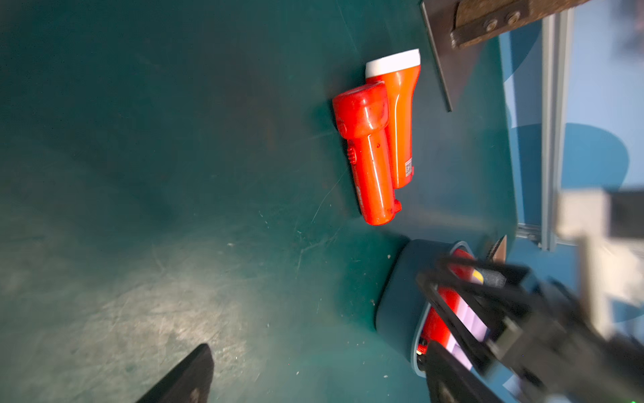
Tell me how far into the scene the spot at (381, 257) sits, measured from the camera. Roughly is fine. 28 cm.
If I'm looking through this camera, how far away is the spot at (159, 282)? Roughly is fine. 14 cm.
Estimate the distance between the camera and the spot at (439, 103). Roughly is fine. 31 cm.
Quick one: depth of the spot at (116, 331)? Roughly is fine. 13 cm.
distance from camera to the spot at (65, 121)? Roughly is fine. 11 cm.
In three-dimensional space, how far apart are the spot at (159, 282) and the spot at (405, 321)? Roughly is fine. 24 cm.
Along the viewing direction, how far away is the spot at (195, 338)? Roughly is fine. 16 cm.
